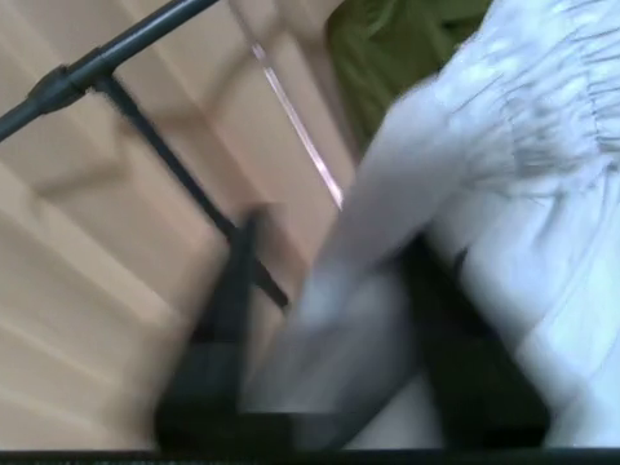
Prompt: How far are the spot at pixel x=340, y=169 and the spot at pixel x=88, y=382 from each other?
(1) 75.0 cm
(2) 125.4 cm
Response: 1

Prompt: Which one's nearer, the spot at pixel x=88, y=382 or the spot at pixel x=244, y=110?
(1) the spot at pixel x=88, y=382
(2) the spot at pixel x=244, y=110
Response: 2

Prompt: Find the depth of the spot at pixel x=340, y=169.
(1) 76.9 cm
(2) 50.9 cm
Response: 1

Prompt: Estimate the camera's range to the spot at pixel x=221, y=27.
(1) 27.8 cm
(2) 60.0 cm
Response: 2

